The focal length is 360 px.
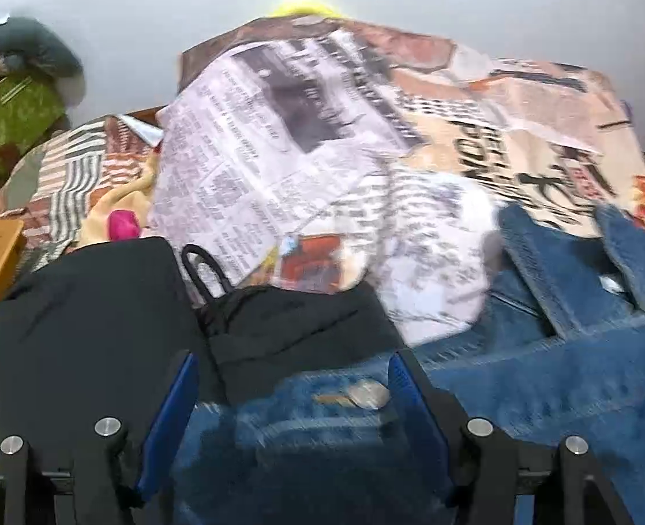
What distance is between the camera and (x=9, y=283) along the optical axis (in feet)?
1.195

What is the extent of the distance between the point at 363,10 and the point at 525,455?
1212 mm

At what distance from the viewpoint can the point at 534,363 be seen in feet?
0.484

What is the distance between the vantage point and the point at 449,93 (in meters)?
0.397

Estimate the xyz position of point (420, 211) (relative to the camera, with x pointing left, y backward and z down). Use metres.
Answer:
(-0.074, -0.258, -0.038)

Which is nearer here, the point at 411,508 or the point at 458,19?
the point at 411,508

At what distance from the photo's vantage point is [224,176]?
0.944 feet

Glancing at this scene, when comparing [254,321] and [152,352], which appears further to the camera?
[254,321]

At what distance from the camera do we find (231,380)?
20.5 centimetres

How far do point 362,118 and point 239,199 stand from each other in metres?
0.159

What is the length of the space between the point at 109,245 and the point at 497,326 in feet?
0.813

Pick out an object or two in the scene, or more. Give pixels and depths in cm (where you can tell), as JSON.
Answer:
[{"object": "metal button", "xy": [368, 394]}, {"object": "black garment", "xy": [91, 328], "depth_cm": 16.8}, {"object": "blue denim jacket", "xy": [580, 386], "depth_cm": 12.5}]

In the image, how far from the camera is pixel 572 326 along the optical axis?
0.480 ft

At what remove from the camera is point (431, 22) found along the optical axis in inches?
37.11

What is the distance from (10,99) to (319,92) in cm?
117.5

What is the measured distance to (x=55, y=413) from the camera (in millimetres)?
137

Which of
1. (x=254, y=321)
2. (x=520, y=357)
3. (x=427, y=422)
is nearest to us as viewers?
(x=427, y=422)

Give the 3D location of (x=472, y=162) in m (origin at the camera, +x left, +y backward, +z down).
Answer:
(-0.161, -0.343, -0.106)
